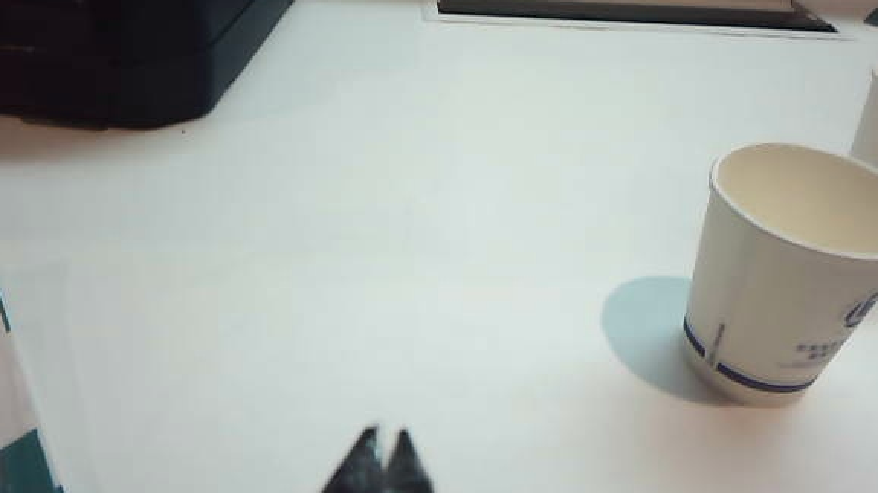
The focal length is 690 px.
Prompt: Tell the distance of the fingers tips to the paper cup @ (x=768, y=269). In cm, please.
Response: about 18.4 cm

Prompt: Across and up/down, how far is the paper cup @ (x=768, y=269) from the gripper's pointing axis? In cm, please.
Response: 11.6 cm to the right / 6.2 cm down

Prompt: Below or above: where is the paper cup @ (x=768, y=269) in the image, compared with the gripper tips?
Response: above

